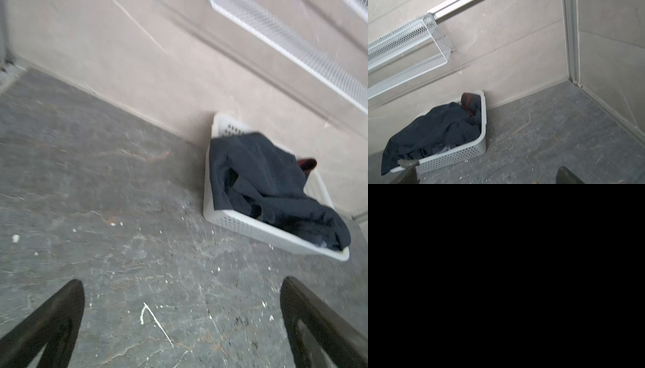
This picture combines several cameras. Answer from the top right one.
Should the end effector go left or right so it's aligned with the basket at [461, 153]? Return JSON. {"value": "left"}
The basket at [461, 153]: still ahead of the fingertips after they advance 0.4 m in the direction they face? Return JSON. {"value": false}
